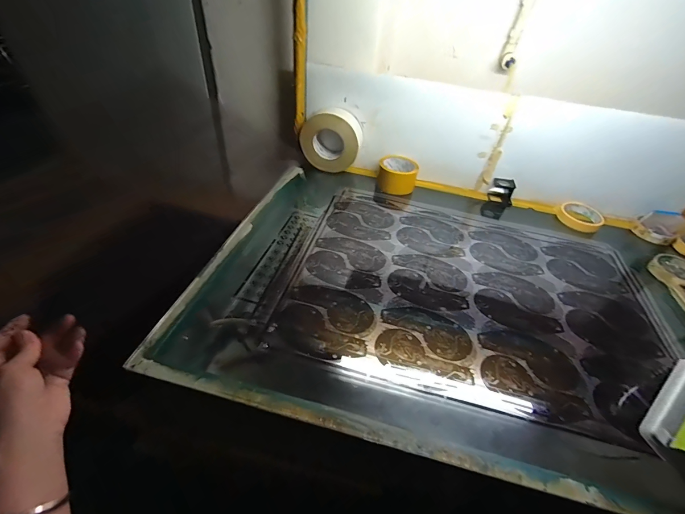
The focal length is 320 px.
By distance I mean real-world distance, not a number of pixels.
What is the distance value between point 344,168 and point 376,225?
22.5 centimetres

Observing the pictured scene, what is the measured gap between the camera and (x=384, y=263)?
573mm

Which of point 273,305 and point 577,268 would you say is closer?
point 273,305

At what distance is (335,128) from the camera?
0.749m

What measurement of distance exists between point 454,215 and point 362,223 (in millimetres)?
231

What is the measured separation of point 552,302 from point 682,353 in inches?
7.46

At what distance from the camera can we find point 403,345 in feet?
1.479

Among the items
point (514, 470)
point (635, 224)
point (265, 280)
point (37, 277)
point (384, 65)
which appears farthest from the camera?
point (384, 65)

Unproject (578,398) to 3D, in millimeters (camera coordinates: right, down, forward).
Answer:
(312, 188, 418)

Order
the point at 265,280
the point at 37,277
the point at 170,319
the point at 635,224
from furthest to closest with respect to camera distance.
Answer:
the point at 635,224, the point at 37,277, the point at 265,280, the point at 170,319

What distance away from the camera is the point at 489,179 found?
0.796 meters

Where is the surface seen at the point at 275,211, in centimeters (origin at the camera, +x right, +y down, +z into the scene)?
(-18.9, -12.7, 88.6)

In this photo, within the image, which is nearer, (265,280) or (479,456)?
(479,456)

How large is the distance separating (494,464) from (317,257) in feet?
1.251

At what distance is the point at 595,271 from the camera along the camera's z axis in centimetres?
62.0

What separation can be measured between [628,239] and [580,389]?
0.524 m

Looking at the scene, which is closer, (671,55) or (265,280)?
(265,280)

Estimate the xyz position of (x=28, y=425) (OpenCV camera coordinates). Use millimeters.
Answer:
(-292, 157, 294)

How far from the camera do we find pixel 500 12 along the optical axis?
0.726 m

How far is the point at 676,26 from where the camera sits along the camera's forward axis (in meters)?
0.581

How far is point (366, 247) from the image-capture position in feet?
1.983

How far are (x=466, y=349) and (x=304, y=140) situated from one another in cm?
60.5

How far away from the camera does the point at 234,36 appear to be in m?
0.781
